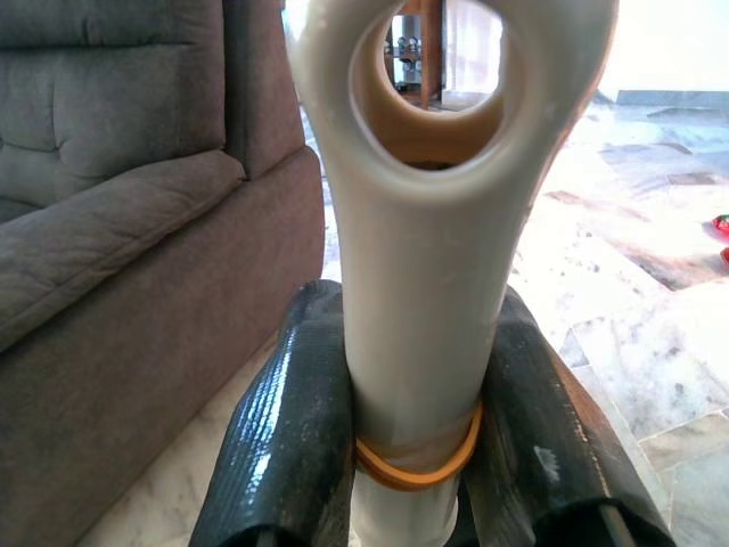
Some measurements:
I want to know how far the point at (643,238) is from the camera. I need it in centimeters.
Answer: Maybe 137.0cm.
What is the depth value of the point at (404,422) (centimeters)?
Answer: I'd estimate 6.4cm.
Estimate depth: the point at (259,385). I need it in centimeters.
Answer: 6.8cm from the camera.
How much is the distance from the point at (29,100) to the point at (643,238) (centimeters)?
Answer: Around 156.5cm.
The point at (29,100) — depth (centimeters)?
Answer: It's 90.4cm away.
